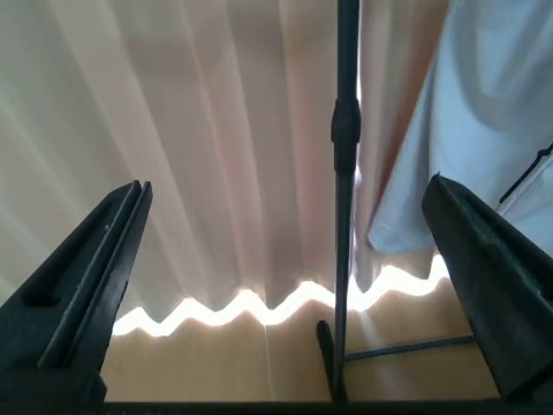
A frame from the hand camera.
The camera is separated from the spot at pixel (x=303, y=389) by 1.00 metres.
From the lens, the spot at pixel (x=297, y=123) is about 0.74 metres away.
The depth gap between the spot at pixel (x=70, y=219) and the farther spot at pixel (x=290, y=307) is 0.34 metres.
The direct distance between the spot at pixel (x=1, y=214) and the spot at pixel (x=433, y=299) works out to 1.16 metres.
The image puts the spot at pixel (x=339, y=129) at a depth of 0.50 metres.
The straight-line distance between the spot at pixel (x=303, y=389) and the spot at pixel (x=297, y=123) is 0.70 metres.
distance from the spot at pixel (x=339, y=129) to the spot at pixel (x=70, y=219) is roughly 0.64 metres
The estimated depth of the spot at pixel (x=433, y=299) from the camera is 1.14 metres.
